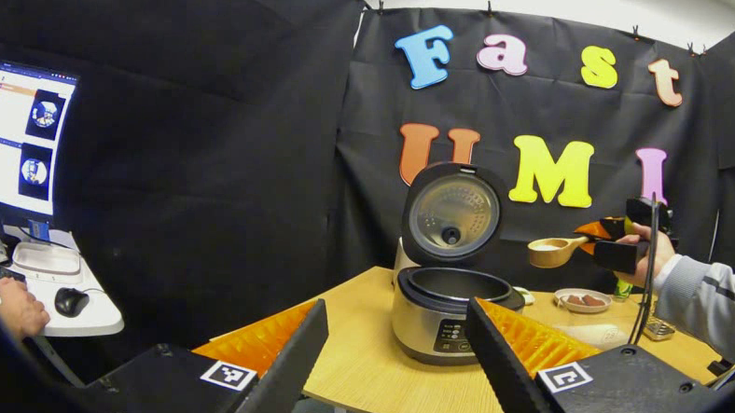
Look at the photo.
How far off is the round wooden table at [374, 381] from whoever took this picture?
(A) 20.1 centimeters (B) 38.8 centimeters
B
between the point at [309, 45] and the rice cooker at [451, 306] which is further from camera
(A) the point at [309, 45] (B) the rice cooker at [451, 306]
A
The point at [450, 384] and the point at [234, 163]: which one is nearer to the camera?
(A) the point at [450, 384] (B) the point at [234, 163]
A
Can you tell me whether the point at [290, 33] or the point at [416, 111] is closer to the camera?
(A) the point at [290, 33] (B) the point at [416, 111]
A
